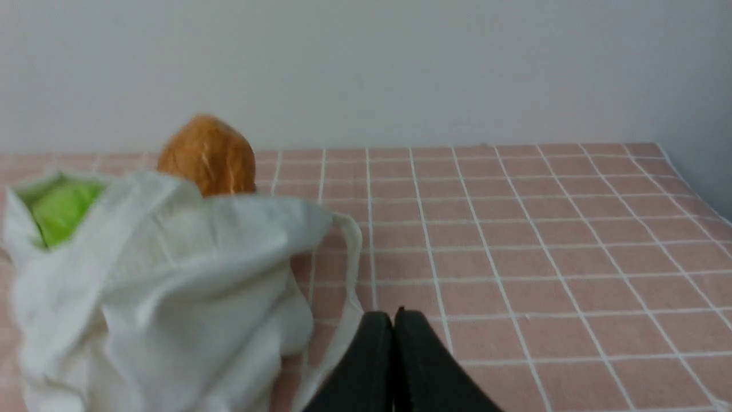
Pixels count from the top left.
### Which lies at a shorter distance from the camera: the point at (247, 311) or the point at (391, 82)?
The point at (247, 311), it seems.

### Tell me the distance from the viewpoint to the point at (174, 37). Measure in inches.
It's roughly 19.8 inches from the lens.

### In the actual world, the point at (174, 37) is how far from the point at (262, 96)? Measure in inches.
roughly 3.9 inches

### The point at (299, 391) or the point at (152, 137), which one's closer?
That would be the point at (299, 391).

